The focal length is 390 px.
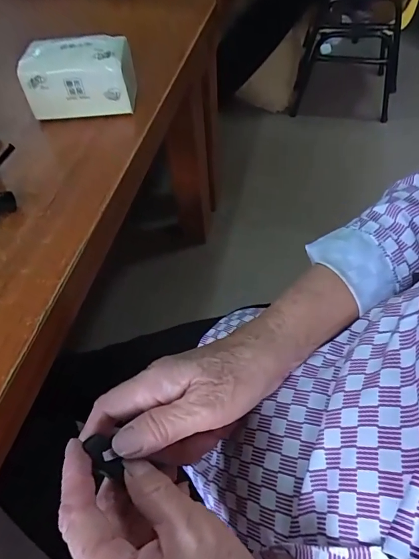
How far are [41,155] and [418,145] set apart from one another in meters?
1.622

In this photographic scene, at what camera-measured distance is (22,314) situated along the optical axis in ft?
1.137

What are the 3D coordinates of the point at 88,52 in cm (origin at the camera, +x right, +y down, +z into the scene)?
(-15.0, -28.2, 48.2)

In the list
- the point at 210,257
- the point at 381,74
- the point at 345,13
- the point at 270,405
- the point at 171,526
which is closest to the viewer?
the point at 171,526

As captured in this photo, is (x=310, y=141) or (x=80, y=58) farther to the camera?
(x=310, y=141)

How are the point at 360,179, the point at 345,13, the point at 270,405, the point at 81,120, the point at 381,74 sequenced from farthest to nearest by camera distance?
the point at 360,179, the point at 381,74, the point at 345,13, the point at 81,120, the point at 270,405

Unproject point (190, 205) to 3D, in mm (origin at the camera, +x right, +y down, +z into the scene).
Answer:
(-57, -220, 1155)

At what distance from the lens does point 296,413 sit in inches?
9.97

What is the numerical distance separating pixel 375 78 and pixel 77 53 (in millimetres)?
1457

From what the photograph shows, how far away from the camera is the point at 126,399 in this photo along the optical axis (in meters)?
0.240

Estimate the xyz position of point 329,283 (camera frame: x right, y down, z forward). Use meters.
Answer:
(0.084, 0.003, 0.271)

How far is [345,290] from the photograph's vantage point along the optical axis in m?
0.273

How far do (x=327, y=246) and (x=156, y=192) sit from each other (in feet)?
2.861

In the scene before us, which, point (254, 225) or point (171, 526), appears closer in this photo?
point (171, 526)

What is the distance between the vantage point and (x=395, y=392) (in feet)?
0.681

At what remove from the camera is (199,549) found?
0.595 feet

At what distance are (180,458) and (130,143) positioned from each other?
1.383 feet

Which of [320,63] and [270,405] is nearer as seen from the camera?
[270,405]

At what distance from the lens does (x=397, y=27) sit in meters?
1.200

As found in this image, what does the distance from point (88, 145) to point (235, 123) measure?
1.190 meters

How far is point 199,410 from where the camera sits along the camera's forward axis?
0.729ft

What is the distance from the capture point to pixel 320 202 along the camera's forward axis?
1889 mm

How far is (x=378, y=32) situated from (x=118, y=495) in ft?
4.811
